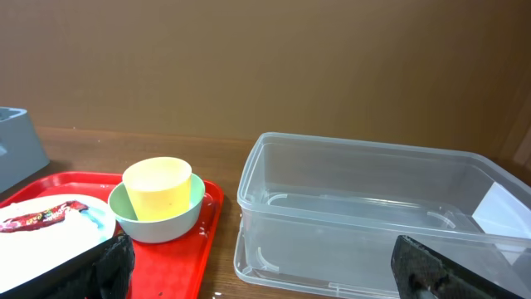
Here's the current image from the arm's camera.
Prompt: Trading the positions of the red wrapper and the yellow cup, which of them, the red wrapper or the yellow cup, moves to the left?
Response: the yellow cup

Prompt: Is the yellow cup the wrong answer to 'which is more to the right in this image, the yellow cup or the red wrapper?'
Response: no

